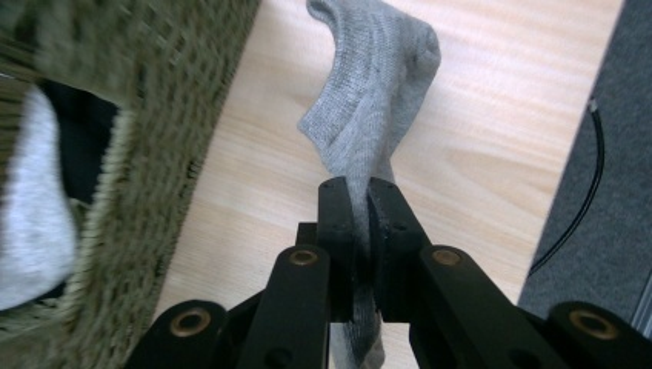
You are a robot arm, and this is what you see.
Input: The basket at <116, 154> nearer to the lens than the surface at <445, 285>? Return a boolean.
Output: False
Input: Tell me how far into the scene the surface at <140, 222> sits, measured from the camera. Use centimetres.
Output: 14 cm
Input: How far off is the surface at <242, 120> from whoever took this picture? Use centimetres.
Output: 18 cm
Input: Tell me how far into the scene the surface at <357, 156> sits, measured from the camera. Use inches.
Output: 5 in
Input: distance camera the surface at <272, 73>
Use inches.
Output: 7 in
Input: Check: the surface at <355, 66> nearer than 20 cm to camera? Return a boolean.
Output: True
